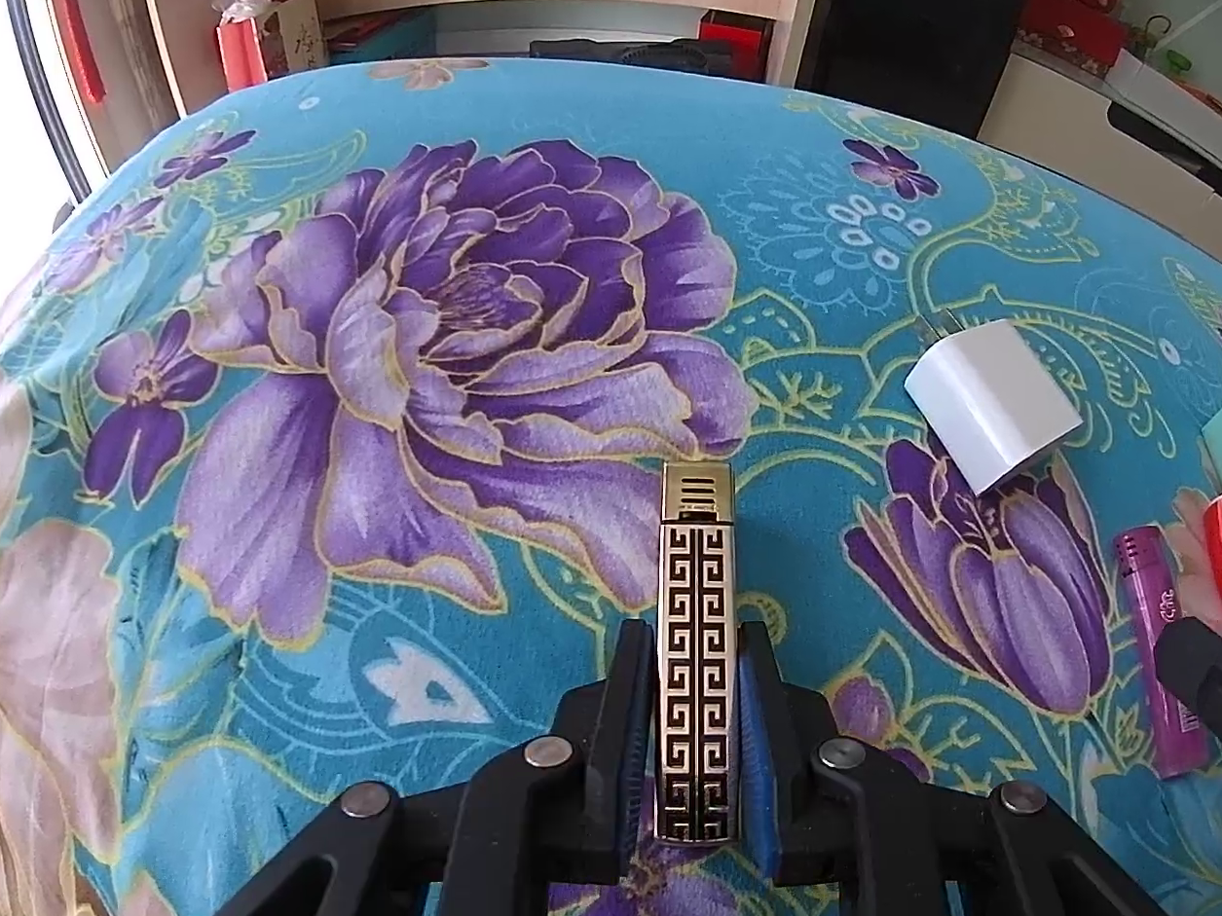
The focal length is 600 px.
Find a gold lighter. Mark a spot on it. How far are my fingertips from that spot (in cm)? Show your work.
Where the fingertips would meet: at (683, 637), depth ≈ 13.1 cm
Gold lighter: at (698, 623), depth ≈ 11.1 cm
Ahead = object depth − fingertip depth = 11.1 − 13.1 = -2.0 cm
Right of the fingertips ≈ 0.3 cm
Down from the fingertips ≈ -0.8 cm
Total distance = √(ahead² + right² + down²) = √((-2.0)² + 0.3² + (-0.8)²) = 2.2 cm
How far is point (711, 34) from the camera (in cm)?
102.7
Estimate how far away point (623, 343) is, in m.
0.171
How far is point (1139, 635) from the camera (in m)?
0.139
